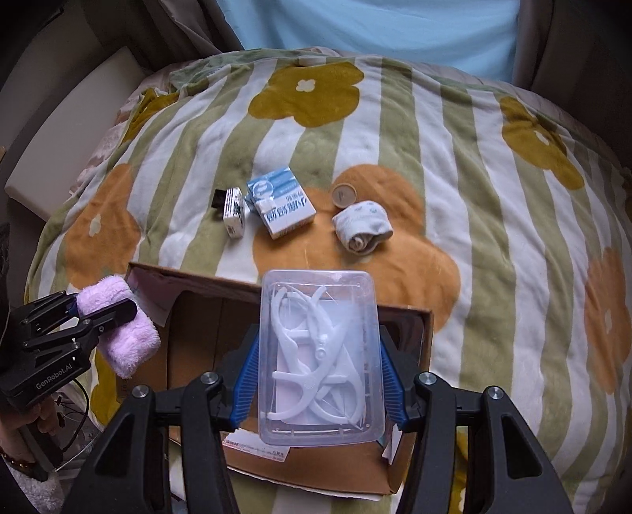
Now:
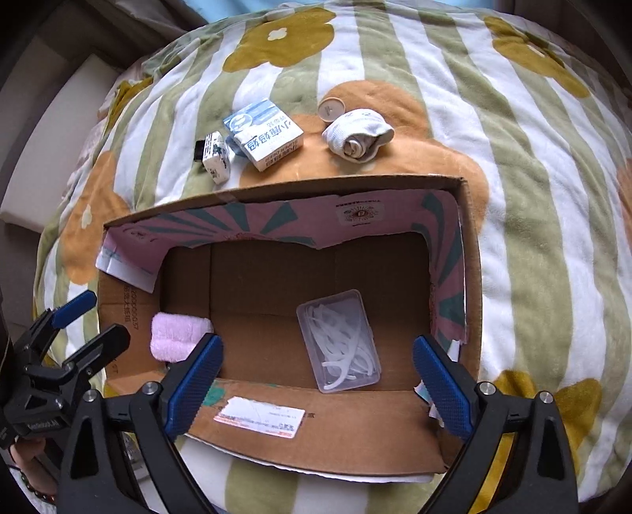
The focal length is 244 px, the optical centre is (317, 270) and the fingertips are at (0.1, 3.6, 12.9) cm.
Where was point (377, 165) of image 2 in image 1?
[373, 258]
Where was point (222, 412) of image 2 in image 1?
[225, 437]
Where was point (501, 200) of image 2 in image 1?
[467, 300]
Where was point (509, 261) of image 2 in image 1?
[463, 349]
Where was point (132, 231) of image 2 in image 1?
[155, 274]
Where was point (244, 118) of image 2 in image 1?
[266, 185]
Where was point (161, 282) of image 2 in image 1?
[171, 319]
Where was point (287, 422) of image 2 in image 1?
[279, 450]
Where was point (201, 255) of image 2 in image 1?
[212, 306]
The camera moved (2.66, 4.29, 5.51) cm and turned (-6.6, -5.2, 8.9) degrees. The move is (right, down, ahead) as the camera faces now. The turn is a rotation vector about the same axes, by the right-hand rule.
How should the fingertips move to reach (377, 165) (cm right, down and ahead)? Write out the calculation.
In image 1: (373, 258)
Lens distortion: too large to triangulate
Depth ≈ 21.2 cm
Right of the camera ≈ 5.7 cm
Down from the camera ≈ -9.9 cm
From the fingertips = (right, down, depth) - fingertips = (5.7, -9.9, 21.2) - (0.1, 3.6, 12.9) = (5.6, -13.5, 8.3) cm
If I closed now, would that point be between the fingertips? no
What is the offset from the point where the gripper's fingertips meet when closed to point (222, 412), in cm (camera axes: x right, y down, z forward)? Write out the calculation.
In image 1: (225, 437)
Lens distortion: noticeable, but triangulation still works here
Corrected for the turn = (225, 437) rotated by (6.6, 5.2, -8.9) degrees = (277, 405)
Parallax in x = 277 - 222 = 55 px
Pixels from centre = 277 - 317 = -40 px
Depth = (focal length * move right - pixels from centre * move ahead) / parallax = (244 * 2.66 - (-40) * 5.51) / 55 = (649.04 - (-220.4)) / 55 = 869.44 / 55 = 15.8 cm
Right of the camera ≈ -7.5 cm
Down from the camera ≈ 11.2 cm
From the fingertips = (right, down, depth) - fingertips = (-7.5, 11.2, 15.8) - (0.1, 3.6, 12.9) = (-7.6, 7.6, 2.9) cm
If I closed now, would that point be between the fingertips? no
